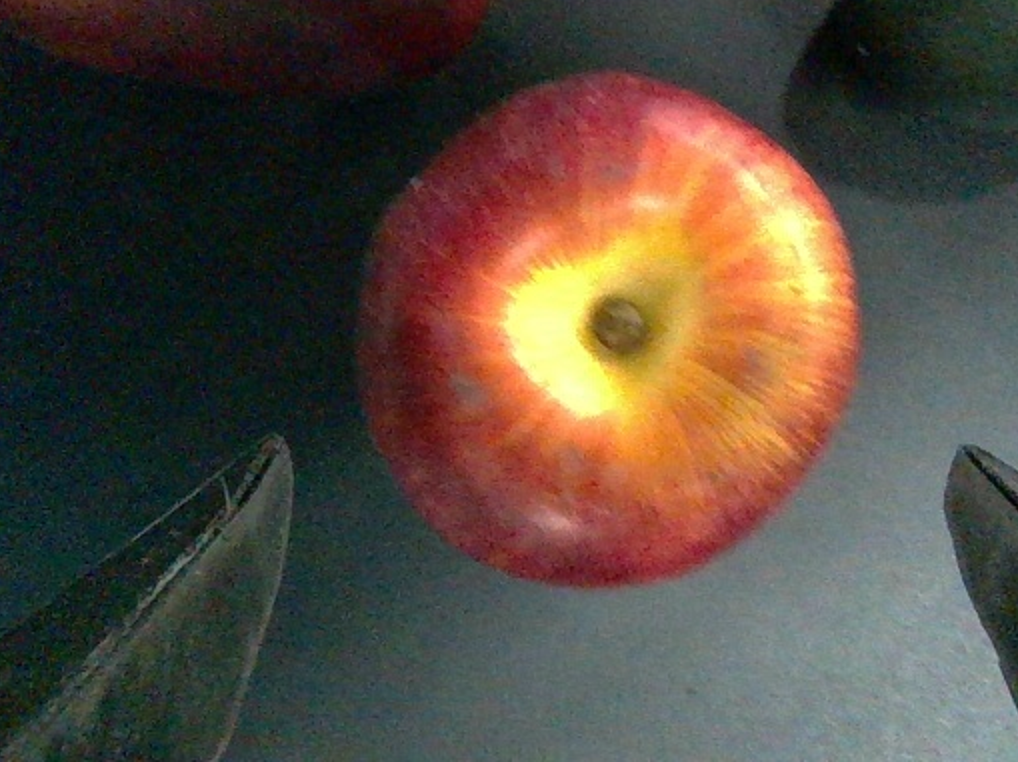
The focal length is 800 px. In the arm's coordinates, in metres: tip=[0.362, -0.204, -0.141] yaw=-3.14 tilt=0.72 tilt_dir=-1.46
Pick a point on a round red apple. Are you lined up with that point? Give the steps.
Round red apple: pixel (611, 329)
Where the gripper would land if lowered straight down: (615, 469)
Offset right in the image ≈ 0.000 m
Offset up in the image ≈ 0.019 m
Image right, in the arm's axes = (cos(yaw), sin(yaw)) = (cos(-3.14), sin(-3.14)) = (-1.000, -0.002)
Image up, in the arm's axes = (-sin(yaw), cos(yaw)) = (0.002, -1.000)
Move = offset right × image right + offset up × image up = 0.000 × (-1.000, -0.002) + 0.019 × (0.002, -1.000) = (0.000, -0.019) m
New position = tip + move = (0.362, -0.204) + (0.000, -0.019) = (0.362, -0.223) m
Distance to move = √(0.000² + (-0.019)²) = 0.019 m
Lined up (within 0.02 m)? 0.019 < 0.02, so yes
